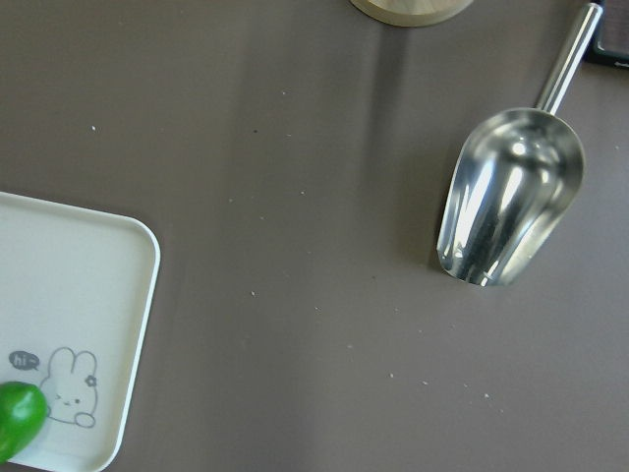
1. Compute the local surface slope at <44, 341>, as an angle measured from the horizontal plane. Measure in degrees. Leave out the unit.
0
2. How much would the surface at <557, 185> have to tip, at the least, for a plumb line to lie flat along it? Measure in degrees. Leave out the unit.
69
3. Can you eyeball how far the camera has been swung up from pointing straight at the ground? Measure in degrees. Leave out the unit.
5
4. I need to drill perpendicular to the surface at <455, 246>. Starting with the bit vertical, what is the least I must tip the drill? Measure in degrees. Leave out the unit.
15
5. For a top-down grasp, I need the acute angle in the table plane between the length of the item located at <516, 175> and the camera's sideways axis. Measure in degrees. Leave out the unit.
70
